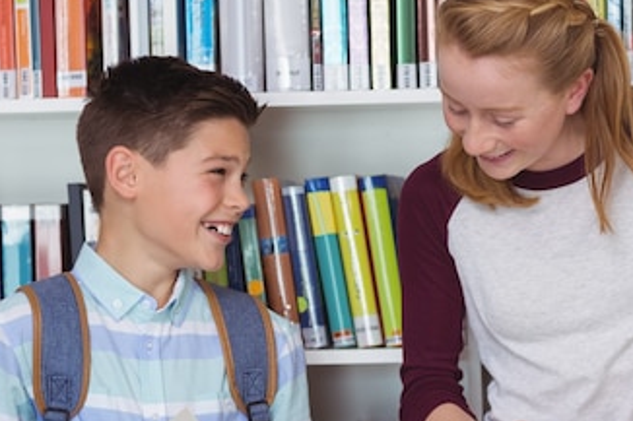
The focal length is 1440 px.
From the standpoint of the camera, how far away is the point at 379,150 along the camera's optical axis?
2792mm

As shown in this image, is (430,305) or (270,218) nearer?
(430,305)

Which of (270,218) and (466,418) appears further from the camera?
(270,218)

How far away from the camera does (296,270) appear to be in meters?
2.49

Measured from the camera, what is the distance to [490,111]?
1840 mm

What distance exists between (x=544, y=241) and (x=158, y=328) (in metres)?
0.55

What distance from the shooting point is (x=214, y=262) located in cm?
204

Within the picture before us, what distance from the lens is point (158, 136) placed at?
6.88ft

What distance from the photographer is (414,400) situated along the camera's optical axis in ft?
6.74

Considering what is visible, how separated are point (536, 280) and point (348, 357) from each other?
0.59 metres

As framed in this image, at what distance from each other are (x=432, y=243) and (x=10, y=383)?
24.3 inches

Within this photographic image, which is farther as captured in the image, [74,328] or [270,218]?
[270,218]

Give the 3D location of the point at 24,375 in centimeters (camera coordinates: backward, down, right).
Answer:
(-198, 22, -39)

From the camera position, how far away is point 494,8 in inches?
71.4

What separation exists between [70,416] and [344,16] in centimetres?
89

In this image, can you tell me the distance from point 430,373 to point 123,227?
1.60 ft

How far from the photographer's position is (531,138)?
6.09 ft

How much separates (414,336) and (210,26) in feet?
2.34

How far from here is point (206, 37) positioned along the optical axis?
250cm

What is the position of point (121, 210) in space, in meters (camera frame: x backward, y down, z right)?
(-2.10, 0.00, -0.28)

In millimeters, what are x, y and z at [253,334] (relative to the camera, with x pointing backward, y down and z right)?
(-2083, 178, -90)
